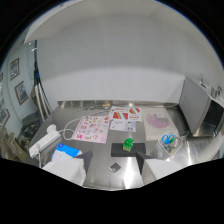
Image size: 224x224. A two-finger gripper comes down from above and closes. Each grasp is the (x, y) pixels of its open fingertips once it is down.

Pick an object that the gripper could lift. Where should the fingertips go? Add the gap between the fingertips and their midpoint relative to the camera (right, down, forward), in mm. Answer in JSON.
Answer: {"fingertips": [[109, 172], [120, 163]], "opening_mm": 62, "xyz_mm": [13, 236, 316]}

